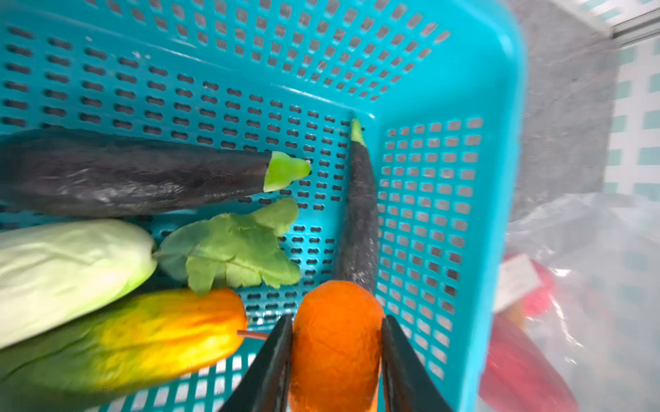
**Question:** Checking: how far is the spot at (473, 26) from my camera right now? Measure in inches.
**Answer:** Roughly 5 inches.

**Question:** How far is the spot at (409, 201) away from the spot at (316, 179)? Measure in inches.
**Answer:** roughly 3 inches

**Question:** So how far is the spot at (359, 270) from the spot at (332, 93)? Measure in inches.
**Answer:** It's about 5 inches.

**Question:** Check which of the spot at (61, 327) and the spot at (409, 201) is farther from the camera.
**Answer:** Looks like the spot at (409, 201).

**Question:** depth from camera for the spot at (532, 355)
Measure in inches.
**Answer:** It's roughly 7 inches from the lens.

